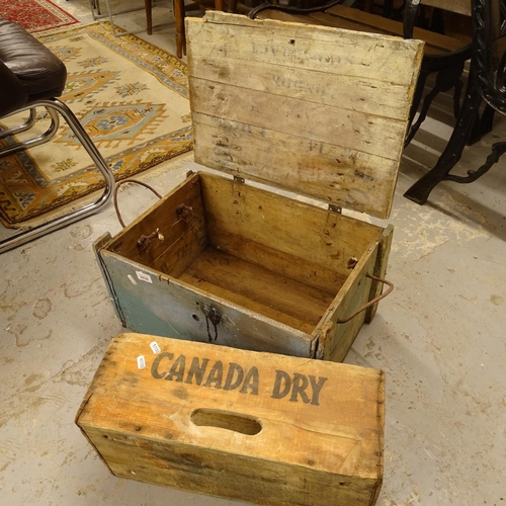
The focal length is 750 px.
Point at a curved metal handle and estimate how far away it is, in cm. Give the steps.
Position in the image: (370, 302)
Opposite edges: (336, 322), (389, 281)
Apparent size = √((389 − 336)² + (322 − 281)²) = 67 px
Real size ≈ 12.9 cm
Distance from the camera = focal length × real size ÷ apparent size = 750 × 12.9 ÷ 67 = 144.4 cm
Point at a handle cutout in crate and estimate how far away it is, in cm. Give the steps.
Position in the image: (226, 421)
Opposite edges: (190, 415), (261, 428)
Apparent size = √((261 − 190)² + (428 − 415)²) = 72 px
Real size ≈ 12.6 cm
Distance from the camera = focal length × real size ÷ apparent size = 750 × 12.6 ÷ 72 = 131.2 cm
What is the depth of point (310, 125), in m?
1.486
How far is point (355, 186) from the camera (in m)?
1.508
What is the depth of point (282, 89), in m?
1.474
